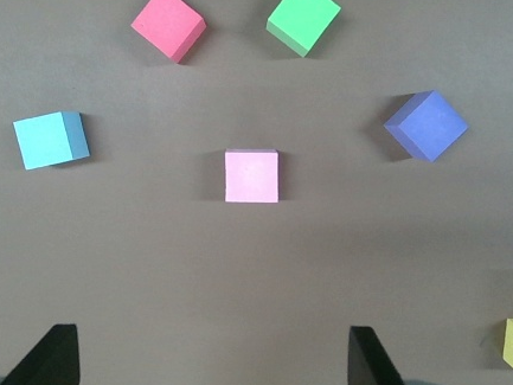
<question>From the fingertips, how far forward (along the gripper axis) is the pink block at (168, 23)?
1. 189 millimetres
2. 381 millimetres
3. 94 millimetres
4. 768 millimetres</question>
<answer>2</answer>
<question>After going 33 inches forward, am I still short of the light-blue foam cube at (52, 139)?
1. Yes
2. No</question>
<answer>2</answer>
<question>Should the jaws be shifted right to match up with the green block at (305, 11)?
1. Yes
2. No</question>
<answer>1</answer>
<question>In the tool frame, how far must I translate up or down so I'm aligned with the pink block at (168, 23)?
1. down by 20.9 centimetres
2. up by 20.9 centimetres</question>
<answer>2</answer>
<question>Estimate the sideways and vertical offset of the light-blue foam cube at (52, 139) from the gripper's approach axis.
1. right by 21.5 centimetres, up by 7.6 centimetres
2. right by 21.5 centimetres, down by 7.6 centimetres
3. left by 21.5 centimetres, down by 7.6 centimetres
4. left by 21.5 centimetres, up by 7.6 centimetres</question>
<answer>4</answer>
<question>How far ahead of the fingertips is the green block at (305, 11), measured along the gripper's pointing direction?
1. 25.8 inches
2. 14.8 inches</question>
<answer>2</answer>
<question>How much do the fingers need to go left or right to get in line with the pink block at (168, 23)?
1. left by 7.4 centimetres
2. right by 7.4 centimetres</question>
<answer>1</answer>
